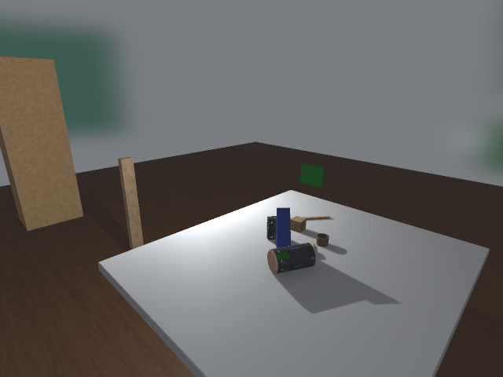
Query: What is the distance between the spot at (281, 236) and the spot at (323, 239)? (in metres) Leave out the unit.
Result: 0.135
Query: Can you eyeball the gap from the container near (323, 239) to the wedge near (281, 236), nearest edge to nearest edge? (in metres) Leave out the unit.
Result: 0.090
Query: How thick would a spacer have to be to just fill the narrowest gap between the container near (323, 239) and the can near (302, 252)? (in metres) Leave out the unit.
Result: 0.093
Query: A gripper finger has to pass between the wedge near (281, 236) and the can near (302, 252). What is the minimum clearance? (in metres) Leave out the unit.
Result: 0.053
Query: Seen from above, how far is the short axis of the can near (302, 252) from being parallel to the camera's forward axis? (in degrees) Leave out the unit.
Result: 19
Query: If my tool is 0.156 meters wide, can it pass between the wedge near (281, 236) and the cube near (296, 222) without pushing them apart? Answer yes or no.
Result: No.
